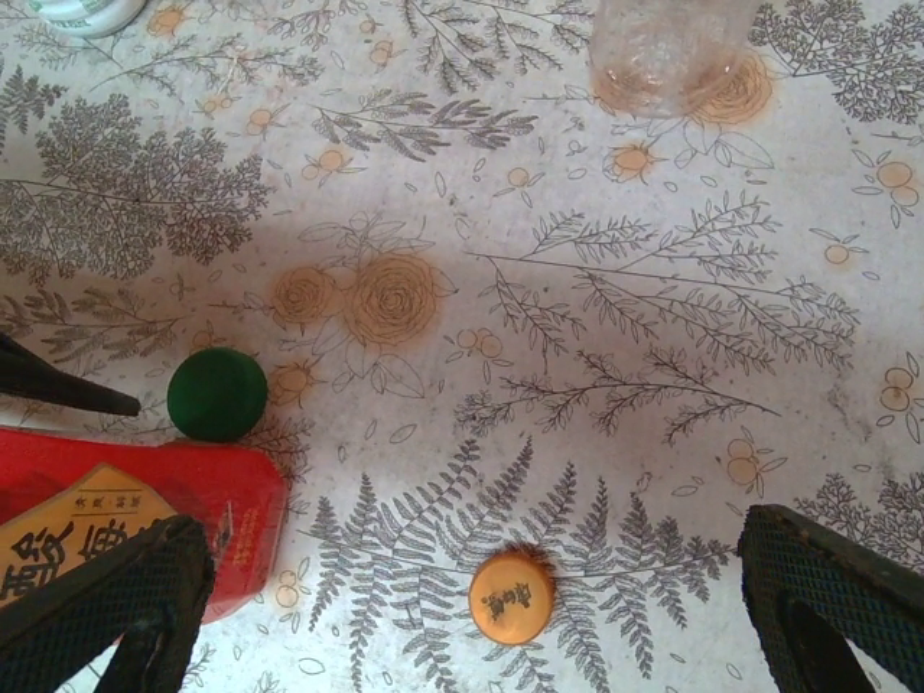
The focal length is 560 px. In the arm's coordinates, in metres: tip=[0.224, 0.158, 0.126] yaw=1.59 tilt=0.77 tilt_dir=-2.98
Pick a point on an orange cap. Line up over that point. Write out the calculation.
Orange cap: pixel (511, 595)
Spot straight below the gripper: (519, 530)
Gap right in the picture: about -0.003 m
Gap up in the picture: about -0.022 m
Picture right, in the arm's axes = (cos(yaw), sin(yaw)) = (cos(1.59), sin(1.59)) = (-0.019, 1.000)
Picture up, in the arm's axes = (-sin(yaw), cos(yaw)) = (-1.000, -0.019)
Move = gap right * picture right + gap up * picture up = -0.003 * (-0.019, 1.000) + (-0.022) * (-1.000, -0.019) = (0.022, -0.003) m
New position = tip + move = (0.224, 0.158) + (0.022, -0.003) = (0.246, 0.155) m
Length of the move = sqrt(0.022^2 + (-0.003)^2) = 0.022 m
Lined up to begin with (within 0.02 m)? 0.022 >= 0.02, so no
